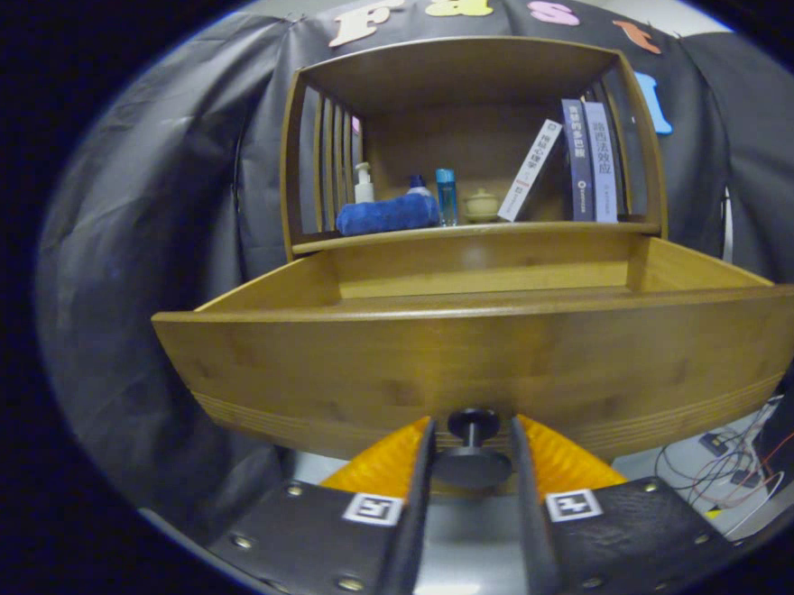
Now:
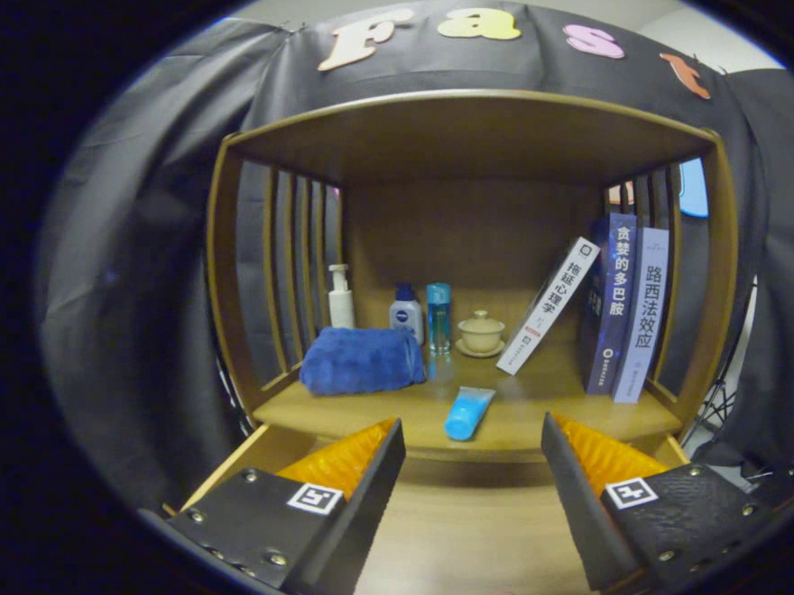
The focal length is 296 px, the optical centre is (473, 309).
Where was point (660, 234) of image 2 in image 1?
[597, 105]
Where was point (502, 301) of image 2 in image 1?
[496, 184]
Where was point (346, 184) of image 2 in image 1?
[364, 115]
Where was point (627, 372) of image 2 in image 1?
[600, 195]
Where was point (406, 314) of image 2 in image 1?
[419, 198]
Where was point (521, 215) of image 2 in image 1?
[504, 126]
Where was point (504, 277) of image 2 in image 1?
[496, 170]
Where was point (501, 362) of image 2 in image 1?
[500, 212]
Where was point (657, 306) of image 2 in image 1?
[606, 147]
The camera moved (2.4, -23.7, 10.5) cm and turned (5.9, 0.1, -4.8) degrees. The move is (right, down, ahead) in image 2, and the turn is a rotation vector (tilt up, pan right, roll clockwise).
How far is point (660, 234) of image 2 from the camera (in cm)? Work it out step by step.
Same point in image 1: (597, 105)
Lens distortion: too large to triangulate
Depth ≈ 27.9 cm
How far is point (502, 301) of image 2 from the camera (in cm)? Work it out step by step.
Same point in image 1: (496, 184)
Lens distortion: too large to triangulate
Depth ≈ 57.5 cm
